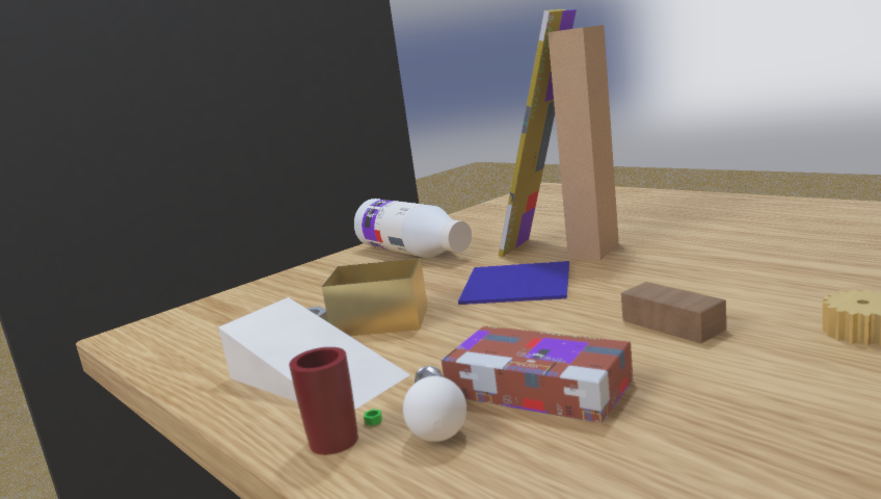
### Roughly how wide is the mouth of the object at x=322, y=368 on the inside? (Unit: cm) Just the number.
2.3

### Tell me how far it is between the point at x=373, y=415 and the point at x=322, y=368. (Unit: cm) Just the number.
6.1

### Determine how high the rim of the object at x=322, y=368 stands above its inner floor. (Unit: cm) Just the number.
4.8

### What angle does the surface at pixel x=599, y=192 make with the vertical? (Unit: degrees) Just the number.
0

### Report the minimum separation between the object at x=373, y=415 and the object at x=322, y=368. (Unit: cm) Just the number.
0.7

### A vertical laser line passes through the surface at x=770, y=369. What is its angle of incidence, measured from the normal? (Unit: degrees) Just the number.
0

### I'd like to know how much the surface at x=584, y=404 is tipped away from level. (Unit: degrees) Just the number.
90

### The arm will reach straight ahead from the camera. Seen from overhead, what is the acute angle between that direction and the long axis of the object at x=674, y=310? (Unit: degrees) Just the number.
33

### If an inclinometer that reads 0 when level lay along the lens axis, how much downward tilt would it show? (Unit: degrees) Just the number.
16

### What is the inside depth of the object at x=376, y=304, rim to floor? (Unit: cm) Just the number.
4.0

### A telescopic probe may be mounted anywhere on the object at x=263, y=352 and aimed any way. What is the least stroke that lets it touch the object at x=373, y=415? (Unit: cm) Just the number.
1.6

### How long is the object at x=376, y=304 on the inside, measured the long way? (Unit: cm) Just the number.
6.5

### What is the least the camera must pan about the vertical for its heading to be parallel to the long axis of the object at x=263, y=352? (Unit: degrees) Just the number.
48

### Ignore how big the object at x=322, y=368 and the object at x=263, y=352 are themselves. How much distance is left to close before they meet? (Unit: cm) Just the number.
1.3

